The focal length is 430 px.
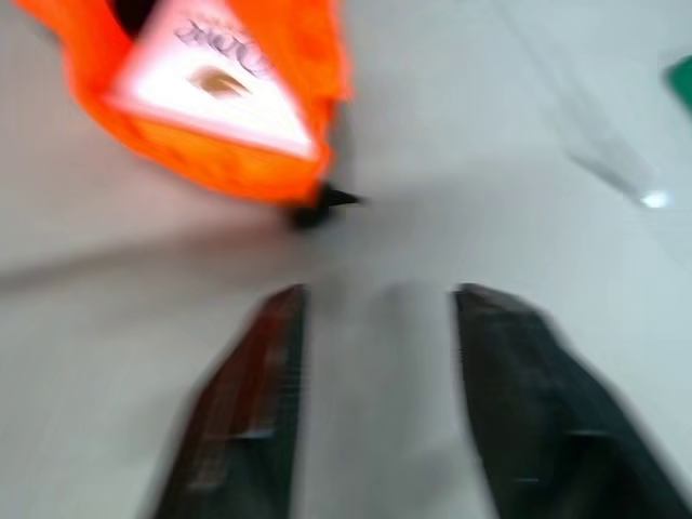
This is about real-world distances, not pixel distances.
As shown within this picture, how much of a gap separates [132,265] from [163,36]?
6.7cm

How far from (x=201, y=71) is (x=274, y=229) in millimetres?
53

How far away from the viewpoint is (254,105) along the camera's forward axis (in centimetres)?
13.1

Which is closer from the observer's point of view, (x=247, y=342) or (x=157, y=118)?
(x=247, y=342)

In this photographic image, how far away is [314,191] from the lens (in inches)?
6.00

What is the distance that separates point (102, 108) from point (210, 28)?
0.129ft

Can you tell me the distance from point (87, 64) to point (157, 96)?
0.76 inches

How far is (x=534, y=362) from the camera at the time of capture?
67mm

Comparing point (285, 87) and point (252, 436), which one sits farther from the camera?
point (285, 87)

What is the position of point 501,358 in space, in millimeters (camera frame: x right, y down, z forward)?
(26, 16, 70)

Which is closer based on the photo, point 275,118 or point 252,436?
point 252,436

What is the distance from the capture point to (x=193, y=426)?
6.2 centimetres

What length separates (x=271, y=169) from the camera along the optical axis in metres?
0.133

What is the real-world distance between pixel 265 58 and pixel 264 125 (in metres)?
0.021

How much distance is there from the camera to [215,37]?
5.00 inches

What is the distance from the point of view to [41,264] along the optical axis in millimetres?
117

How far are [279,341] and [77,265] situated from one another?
80mm

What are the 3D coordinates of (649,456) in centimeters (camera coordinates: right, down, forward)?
(4.2, 2.7, 5.8)

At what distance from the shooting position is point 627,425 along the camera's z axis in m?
0.061

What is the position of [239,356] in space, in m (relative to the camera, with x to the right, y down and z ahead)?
(-0.017, 0.016, 0.071)

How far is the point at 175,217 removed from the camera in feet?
0.445
